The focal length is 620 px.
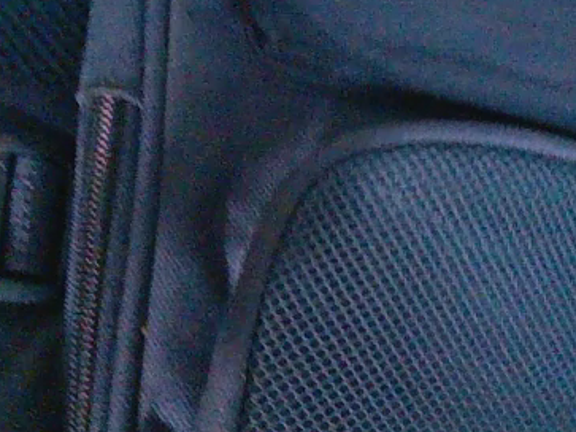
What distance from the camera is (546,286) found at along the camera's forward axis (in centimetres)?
14.4

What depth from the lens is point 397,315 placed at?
13.1 centimetres

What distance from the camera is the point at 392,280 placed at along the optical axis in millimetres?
131

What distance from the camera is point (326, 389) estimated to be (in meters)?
0.12

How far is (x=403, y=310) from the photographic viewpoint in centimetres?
13.1

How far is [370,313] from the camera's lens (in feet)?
0.42

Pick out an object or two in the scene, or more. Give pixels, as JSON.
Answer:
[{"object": "dark mesh panel", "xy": [503, 383]}]
